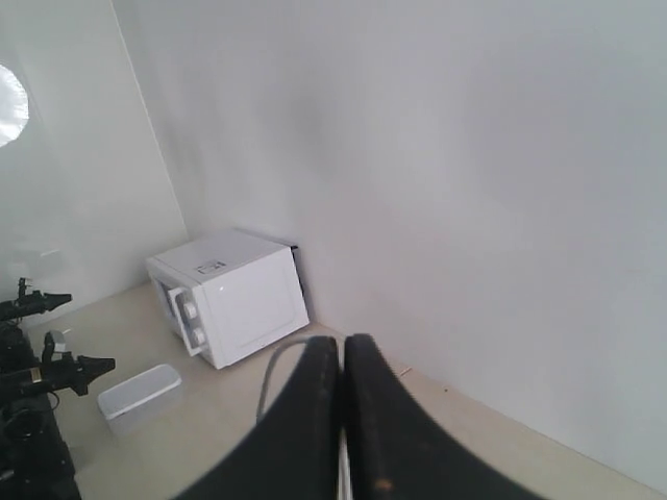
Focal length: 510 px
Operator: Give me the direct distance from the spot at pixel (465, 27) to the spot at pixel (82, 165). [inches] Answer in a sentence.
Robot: The real-world distance between the spot at pixel (465, 27) and the spot at pixel (82, 165) is approximately 63.6 inches.
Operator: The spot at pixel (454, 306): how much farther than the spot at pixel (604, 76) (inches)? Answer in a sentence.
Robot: The depth gap between the spot at pixel (604, 76) and the farther spot at pixel (454, 306) is 13.9 inches.
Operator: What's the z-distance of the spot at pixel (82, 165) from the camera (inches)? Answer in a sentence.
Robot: The distance between the lens and the spot at pixel (82, 165) is 75.1 inches.
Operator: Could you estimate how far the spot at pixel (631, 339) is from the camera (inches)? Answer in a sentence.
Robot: The estimated depth of the spot at pixel (631, 339) from the camera is 27.2 inches.
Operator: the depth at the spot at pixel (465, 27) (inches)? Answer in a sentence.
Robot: From the viewpoint of this photo, the spot at pixel (465, 27) is 28.8 inches away.
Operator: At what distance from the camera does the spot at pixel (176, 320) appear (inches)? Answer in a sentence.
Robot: The spot at pixel (176, 320) sits 56.2 inches from the camera.
